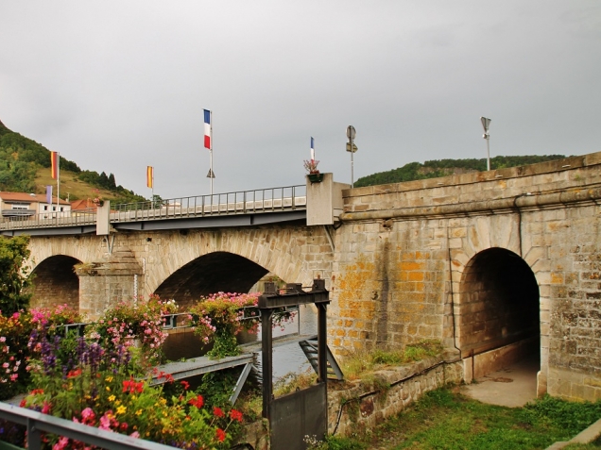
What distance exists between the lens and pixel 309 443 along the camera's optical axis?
313 inches

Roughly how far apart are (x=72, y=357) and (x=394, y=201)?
9.22 m

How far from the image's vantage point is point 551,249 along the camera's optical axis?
10994 mm

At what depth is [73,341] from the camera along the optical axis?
750 cm

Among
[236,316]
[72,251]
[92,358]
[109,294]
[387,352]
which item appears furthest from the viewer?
[72,251]

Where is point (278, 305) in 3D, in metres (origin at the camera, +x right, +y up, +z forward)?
(-0.32, -1.15, 7.61)

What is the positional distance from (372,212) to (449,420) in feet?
20.6

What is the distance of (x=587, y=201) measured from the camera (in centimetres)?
1046

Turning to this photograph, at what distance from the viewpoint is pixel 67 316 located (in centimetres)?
820

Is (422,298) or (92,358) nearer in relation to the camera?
(92,358)

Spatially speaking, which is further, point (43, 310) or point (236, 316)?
point (236, 316)

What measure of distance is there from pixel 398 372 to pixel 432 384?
1711 mm

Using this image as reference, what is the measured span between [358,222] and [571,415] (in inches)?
284

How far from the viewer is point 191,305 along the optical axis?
89.8 feet

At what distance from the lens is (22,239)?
28.6ft

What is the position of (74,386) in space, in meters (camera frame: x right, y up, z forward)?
(-1.87, -1.34, 4.35)

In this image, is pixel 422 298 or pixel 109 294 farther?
pixel 109 294

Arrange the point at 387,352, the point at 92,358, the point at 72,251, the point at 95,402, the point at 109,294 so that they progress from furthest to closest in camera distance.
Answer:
the point at 72,251
the point at 109,294
the point at 387,352
the point at 92,358
the point at 95,402

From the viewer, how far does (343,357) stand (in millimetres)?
14714

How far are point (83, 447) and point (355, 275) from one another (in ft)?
37.4

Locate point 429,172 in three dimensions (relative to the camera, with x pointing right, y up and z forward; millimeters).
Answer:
(11006, 4518, 45538)

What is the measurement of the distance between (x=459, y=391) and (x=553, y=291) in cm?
293

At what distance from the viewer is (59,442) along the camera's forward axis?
12.6ft
